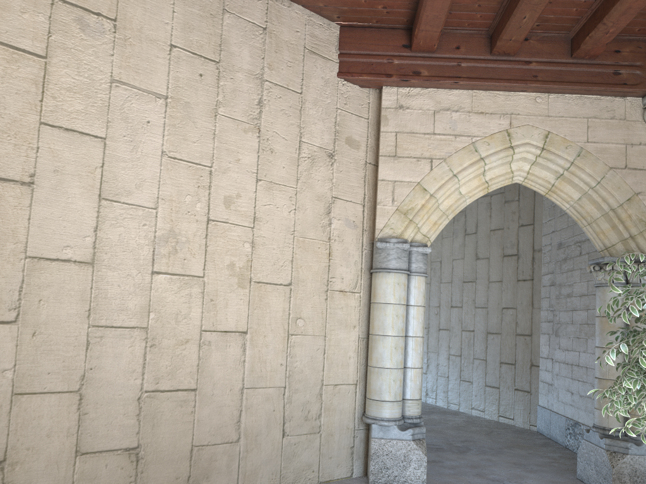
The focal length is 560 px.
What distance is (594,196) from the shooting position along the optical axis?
13.8ft

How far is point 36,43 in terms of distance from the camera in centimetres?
282

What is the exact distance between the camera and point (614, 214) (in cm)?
418

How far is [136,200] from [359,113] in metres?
1.92

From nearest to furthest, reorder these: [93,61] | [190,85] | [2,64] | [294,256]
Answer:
[2,64]
[93,61]
[190,85]
[294,256]

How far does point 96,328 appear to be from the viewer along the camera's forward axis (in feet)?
9.72

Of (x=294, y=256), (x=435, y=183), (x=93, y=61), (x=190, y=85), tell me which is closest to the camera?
(x=93, y=61)

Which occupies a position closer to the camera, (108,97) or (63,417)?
(63,417)

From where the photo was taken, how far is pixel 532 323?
21.8ft

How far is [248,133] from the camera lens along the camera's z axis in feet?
11.9

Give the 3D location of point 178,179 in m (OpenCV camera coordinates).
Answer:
(-0.85, -0.52, 3.29)

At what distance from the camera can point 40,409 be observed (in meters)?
2.78

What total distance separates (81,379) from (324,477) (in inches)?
73.1

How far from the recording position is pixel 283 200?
12.4 ft

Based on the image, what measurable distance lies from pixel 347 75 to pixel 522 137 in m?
1.39

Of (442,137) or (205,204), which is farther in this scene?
(442,137)

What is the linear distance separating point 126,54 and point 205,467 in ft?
7.98

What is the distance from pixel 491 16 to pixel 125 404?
11.5 ft

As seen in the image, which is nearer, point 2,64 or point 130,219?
point 2,64

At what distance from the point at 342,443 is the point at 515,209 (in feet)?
14.1

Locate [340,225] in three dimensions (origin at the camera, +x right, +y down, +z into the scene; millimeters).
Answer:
(128, -310, 4107)

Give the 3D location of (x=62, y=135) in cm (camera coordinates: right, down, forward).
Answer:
(-135, -68, 288)

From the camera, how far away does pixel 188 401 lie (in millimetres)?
3290
